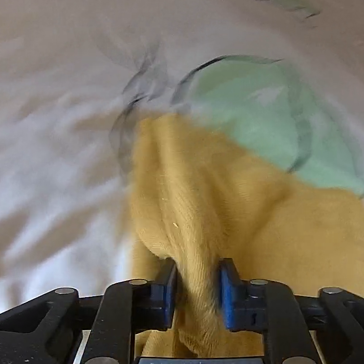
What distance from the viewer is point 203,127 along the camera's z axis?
251mm

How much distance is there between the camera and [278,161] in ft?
0.94

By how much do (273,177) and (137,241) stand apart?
0.11 m

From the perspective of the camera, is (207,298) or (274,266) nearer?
(207,298)

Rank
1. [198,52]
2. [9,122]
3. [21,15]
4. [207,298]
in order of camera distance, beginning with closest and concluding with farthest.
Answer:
[207,298]
[9,122]
[21,15]
[198,52]

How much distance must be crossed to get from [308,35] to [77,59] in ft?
1.45

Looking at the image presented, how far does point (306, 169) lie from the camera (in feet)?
0.98

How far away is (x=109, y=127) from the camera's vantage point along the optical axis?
212 mm

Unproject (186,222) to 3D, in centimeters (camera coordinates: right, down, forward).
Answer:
(0.2, 1.8, 14.9)

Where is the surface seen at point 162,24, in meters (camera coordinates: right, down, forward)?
(-0.021, -0.159, 0.314)

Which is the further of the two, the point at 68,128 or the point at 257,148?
the point at 257,148

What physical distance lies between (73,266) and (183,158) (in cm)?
8.9

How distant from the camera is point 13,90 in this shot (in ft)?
0.61

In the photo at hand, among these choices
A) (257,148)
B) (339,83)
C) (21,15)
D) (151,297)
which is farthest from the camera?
(339,83)

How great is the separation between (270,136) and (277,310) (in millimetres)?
231

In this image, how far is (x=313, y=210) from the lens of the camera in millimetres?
226

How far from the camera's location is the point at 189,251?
0.14 m

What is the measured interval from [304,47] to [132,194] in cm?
41.9

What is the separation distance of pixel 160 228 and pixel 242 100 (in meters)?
0.19

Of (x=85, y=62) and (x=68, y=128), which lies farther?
(x=85, y=62)

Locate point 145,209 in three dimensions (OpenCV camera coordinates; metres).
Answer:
(-0.019, 0.014, 0.176)

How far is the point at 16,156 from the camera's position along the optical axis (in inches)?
6.56

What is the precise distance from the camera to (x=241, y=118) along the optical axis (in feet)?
0.94
